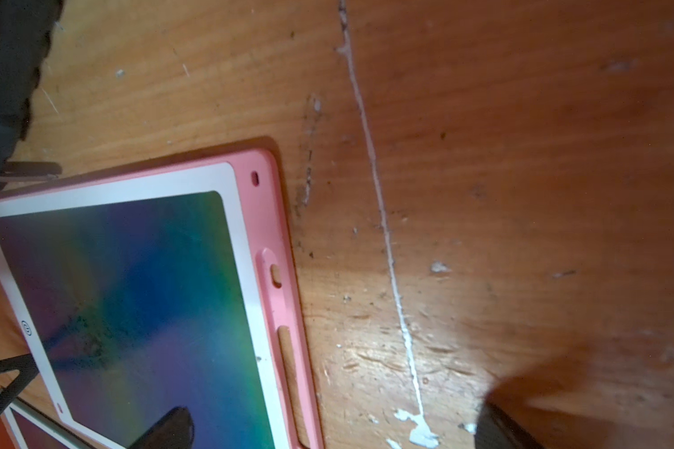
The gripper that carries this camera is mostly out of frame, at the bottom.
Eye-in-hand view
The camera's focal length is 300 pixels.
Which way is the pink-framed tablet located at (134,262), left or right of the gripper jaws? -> Left, no doubt.
